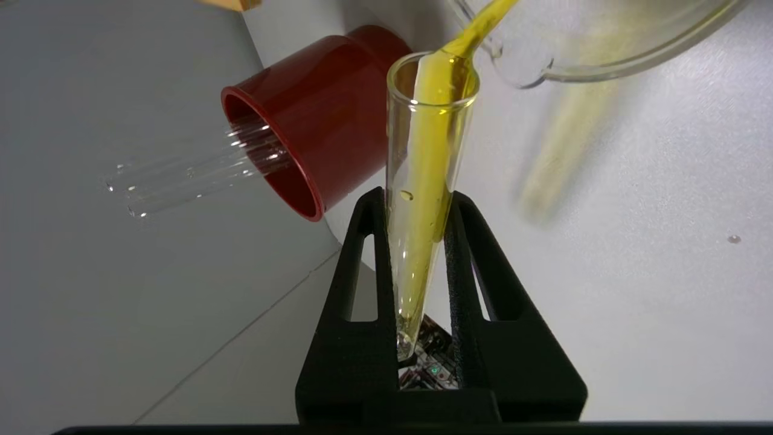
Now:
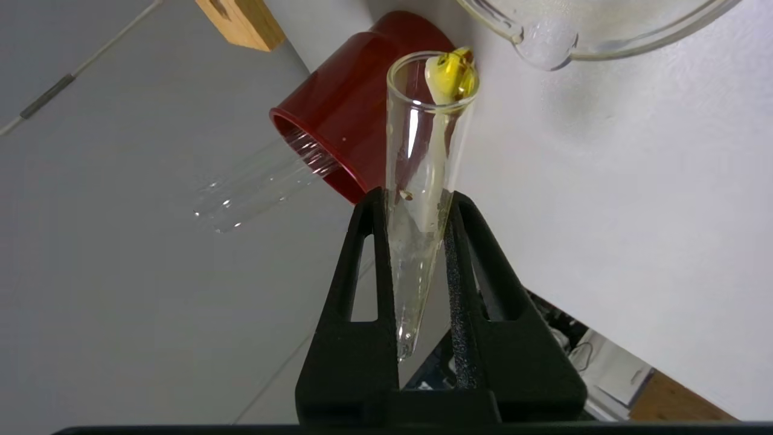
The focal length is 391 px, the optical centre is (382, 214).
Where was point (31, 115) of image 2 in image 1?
out of view
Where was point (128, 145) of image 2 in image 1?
[40, 106]
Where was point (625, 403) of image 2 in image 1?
out of view
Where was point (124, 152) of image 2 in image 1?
[33, 112]
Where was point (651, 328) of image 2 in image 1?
hidden
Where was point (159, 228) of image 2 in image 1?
[58, 208]
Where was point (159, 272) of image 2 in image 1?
[45, 260]
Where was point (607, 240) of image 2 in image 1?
[535, 282]
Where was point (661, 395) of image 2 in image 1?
out of view
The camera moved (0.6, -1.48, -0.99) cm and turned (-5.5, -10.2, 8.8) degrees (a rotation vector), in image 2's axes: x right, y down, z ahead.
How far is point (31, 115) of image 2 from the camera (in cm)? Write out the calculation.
Same point in image 1: out of view, so can't triangulate
Depth ≈ 28.1 cm
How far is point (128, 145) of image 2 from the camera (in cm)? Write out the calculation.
Same point in image 1: (40, 106)
Lens distortion: small
Corrected for the turn = (40, 106) rotated by (5.5, 10.2, -8.8) degrees = (128, 125)
Disparity in y = 125 - 145 = -20 px
Pixels from centre = 125 - 214 = -89 px
Depth = (focal length * move down - pixels from centre * move ahead) / disparity = (391 * (-1.48) - (-89) * (-0.99)) / (-20) = (-578.68 - 88.11) / (-20) = -666.79 / (-20) = 33.3 cm
